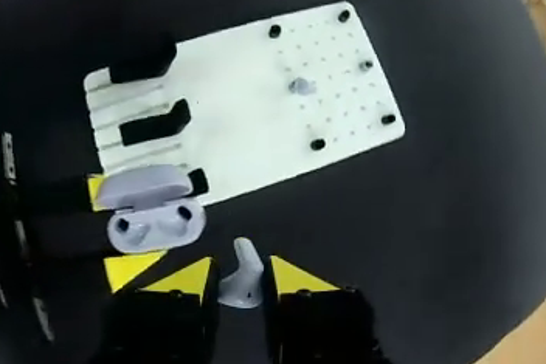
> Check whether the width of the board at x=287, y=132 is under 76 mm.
No.
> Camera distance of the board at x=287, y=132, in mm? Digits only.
305
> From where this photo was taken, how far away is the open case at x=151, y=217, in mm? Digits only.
155
